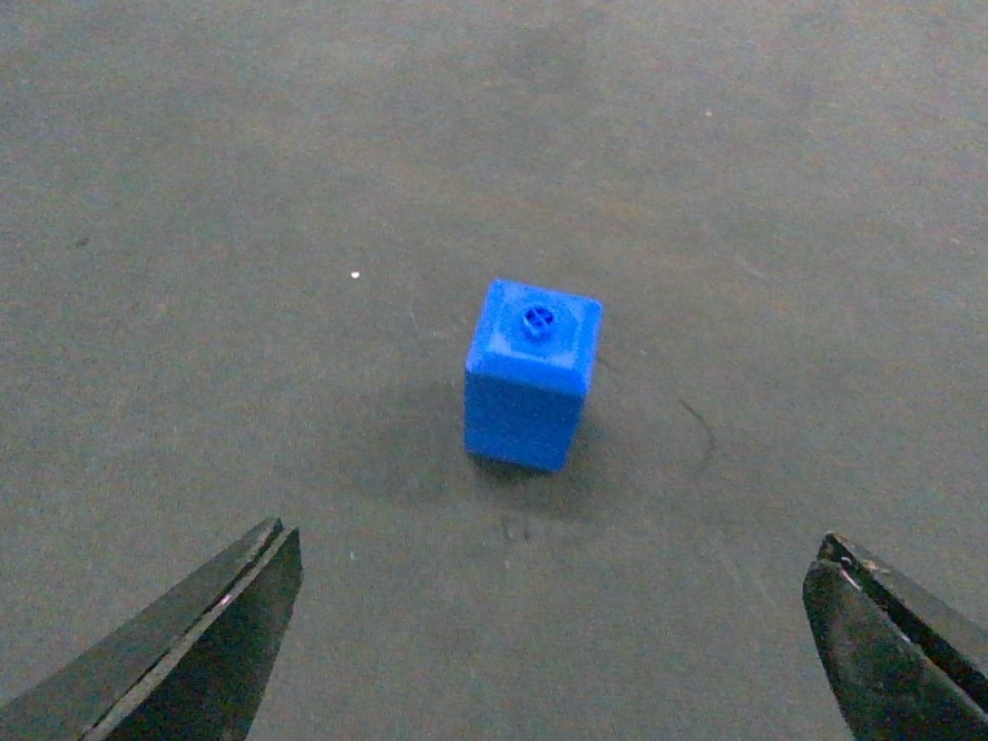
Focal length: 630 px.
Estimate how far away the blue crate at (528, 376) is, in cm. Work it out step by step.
Actual size ≈ 4.5 cm
Edge pixels: (467, 363), (589, 389)
Apparent size = √((589 - 467)² + (389 - 363)²) = 125 px
Distance from the camera = focal length · actual size / apparent size = 630 · 4.5 / 125 = 22.7 cm
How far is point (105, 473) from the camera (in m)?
0.264
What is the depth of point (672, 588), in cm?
25.2
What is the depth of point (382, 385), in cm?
29.7
